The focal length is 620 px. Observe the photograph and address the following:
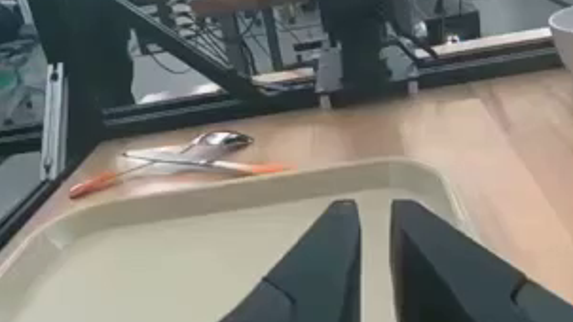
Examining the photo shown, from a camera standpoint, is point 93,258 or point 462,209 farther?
point 93,258

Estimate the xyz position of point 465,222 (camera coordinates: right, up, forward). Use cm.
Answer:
(12.6, -4.3, 42.8)

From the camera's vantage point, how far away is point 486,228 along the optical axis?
17.28 inches

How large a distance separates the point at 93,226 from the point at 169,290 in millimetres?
138

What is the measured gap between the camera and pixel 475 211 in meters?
0.464

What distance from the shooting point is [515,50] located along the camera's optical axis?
0.770 meters

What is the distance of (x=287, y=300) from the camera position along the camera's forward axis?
7.0 centimetres

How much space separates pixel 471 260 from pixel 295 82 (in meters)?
0.738

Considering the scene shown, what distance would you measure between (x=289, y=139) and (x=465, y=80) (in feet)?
0.776

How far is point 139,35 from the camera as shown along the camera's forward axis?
74.5cm

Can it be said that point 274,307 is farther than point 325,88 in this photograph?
No

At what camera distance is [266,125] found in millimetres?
739

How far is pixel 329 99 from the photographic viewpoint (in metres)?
0.744

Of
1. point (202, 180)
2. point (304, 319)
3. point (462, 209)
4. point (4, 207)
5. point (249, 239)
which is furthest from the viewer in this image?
point (4, 207)

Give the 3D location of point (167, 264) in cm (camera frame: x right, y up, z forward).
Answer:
(-9.1, -7.9, 48.5)

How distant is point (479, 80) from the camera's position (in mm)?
738

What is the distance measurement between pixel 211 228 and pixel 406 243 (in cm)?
44.0

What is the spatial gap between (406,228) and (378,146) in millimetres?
528

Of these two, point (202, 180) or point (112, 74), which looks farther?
point (112, 74)

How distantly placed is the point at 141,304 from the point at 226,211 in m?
0.128

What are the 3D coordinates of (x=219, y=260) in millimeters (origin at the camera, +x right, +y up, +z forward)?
(-50, -75, 475)

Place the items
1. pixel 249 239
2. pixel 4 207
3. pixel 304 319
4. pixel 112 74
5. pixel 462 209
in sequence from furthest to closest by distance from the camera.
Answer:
pixel 112 74, pixel 4 207, pixel 249 239, pixel 462 209, pixel 304 319

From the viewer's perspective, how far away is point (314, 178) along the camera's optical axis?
0.536 metres
